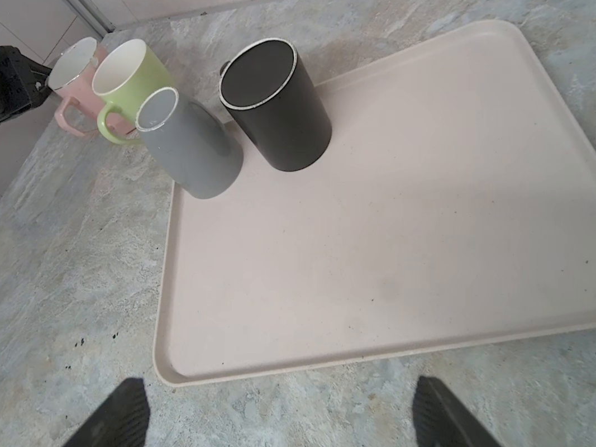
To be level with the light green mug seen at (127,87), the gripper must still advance 37.0 cm.
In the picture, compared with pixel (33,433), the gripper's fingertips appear higher.
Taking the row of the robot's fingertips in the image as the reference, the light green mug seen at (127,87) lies above it.
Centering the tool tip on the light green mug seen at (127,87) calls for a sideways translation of 16.6 cm to the left.
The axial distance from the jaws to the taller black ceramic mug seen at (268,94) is 25.2 cm.
